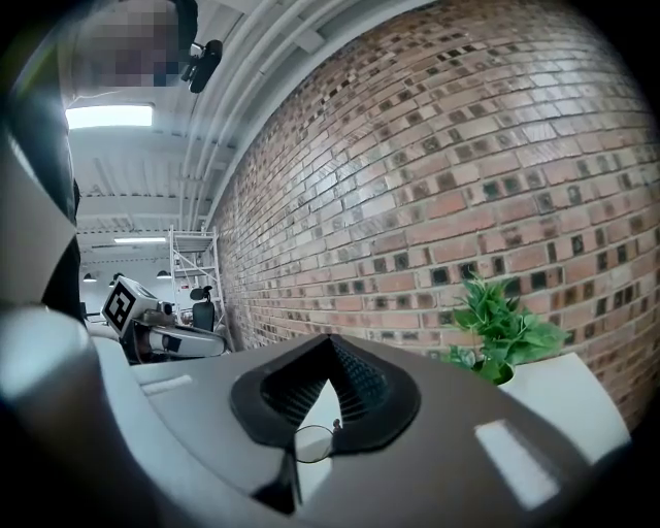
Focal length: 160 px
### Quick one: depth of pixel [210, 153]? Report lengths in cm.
Looks like 126.3 centimetres.

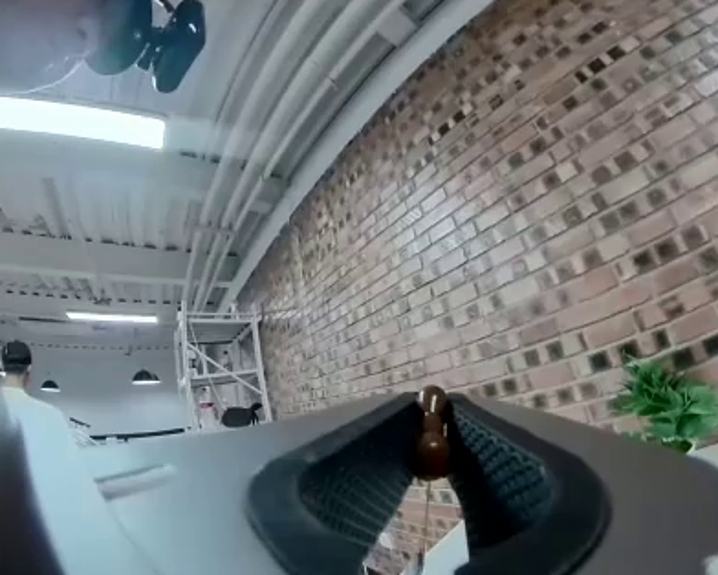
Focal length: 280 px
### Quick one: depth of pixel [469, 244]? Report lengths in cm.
Looks like 80.9 centimetres.

